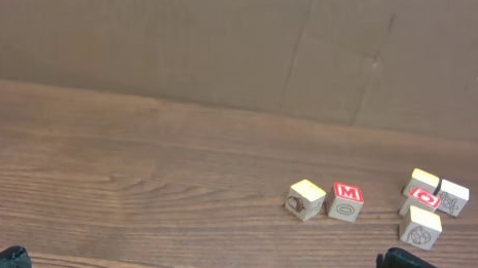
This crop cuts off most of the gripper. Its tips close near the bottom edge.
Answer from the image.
### Quick one: fingertip distance to the pale wooden block located at column 305, row 198 in centimeters? Roughly is fine.
Around 29 centimeters to the pale wooden block located at column 305, row 198.

